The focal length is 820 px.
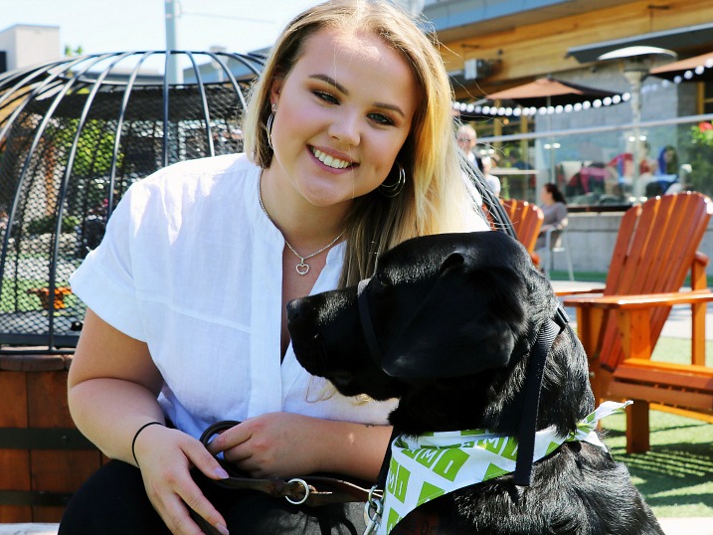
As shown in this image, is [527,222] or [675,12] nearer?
[527,222]

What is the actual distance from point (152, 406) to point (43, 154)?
1.72m

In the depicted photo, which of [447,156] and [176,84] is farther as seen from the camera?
[176,84]

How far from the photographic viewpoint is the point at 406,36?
194cm

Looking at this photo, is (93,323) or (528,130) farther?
(528,130)

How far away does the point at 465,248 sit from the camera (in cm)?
173

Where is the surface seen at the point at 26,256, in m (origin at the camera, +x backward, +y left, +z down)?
(-3.18, 1.29, -0.04)

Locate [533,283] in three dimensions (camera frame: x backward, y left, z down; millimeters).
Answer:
(-1673, -363, 34)

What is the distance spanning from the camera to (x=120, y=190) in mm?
3310

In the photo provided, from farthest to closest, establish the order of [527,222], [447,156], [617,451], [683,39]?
[683,39], [527,222], [617,451], [447,156]

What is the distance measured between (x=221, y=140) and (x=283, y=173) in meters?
1.37

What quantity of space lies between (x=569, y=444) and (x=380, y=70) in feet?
3.08

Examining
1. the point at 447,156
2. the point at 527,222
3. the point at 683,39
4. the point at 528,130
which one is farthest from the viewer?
the point at 528,130

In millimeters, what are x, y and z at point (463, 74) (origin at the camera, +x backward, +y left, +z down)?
(-17972, -2368, -4264)

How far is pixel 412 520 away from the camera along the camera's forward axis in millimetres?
1662

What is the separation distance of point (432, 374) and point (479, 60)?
1643cm

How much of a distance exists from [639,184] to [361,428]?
11029mm

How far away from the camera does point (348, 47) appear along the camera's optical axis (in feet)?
6.26

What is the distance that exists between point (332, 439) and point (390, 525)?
0.28 metres

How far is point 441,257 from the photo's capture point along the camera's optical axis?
175 centimetres

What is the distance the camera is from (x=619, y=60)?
1320cm

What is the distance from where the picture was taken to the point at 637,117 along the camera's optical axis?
12383 mm

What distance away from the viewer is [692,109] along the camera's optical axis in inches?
536
